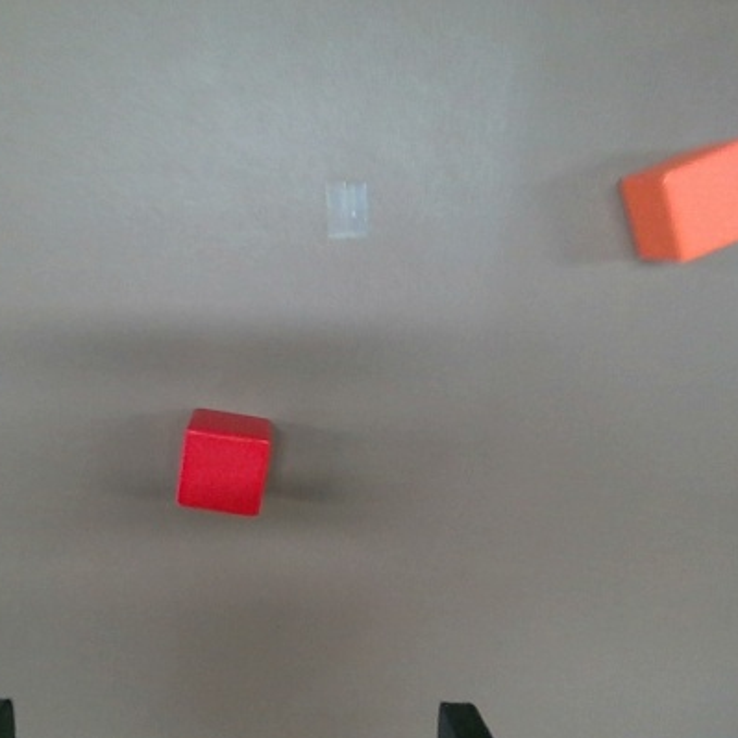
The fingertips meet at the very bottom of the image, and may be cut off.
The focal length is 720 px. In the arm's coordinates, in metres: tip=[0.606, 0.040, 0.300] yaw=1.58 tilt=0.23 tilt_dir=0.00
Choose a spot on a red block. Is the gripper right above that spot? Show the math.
Red block: at (224, 448)
Spot straight below the gripper: (256, 397)
Error right in the image ≈ -0.017 m
Error up in the image ≈ -0.018 m
Image right, in the arm's axes = (cos(yaw), sin(yaw)) = (cos(1.58), sin(1.58)) = (-0.009, 1.000)
Image up, in the arm's axes = (-sin(yaw), cos(yaw)) = (-1.000, -0.009)
Move = error right * image right + error up * image up = -0.017 * (-0.009, 1.000) + (-0.018) * (-1.000, -0.009) = (0.018, -0.017) m
Goal = tip + move = (0.606, 0.040) + (0.018, -0.017) = (0.624, 0.023) m
Distance to move = sqrt(0.018^2 + (-0.017)^2) = 0.025 m
Lined up (within 0.02 m)? 0.025 >= 0.02, so no
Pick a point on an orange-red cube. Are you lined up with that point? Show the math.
Orange-red cube: at (701, 200)
Spot straight below the gripper: (256, 397)
Error right in the image ≈ 0.241 m
Error up in the image ≈ 0.113 m
Image right, in the arm's axes = (cos(yaw), sin(yaw)) = (cos(1.58), sin(1.58)) = (-0.009, 1.000)
Image up, in the arm's axes = (-sin(yaw), cos(yaw)) = (-1.000, -0.009)
Move = error right * image right + error up * image up = 0.241 * (-0.009, 1.000) + 0.113 * (-1.000, -0.009) = (-0.115, 0.240) m
Goal = tip + move = (0.606, 0.040) + (-0.115, 0.240) = (0.491, 0.280) m
Distance to move = sqrt((-0.115)^2 + 0.240^2) = 0.266 m
Lined up (within 0.02 m)? 0.266 >= 0.02, so no
